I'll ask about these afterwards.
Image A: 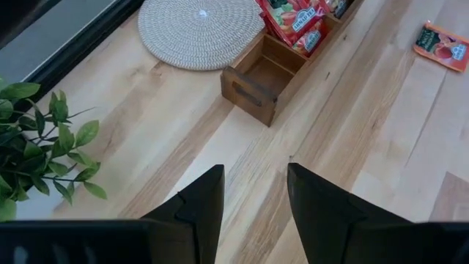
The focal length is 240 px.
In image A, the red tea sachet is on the right.
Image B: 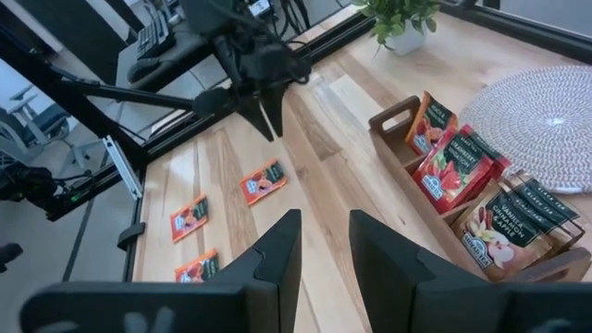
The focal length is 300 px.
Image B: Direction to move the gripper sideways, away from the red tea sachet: left.
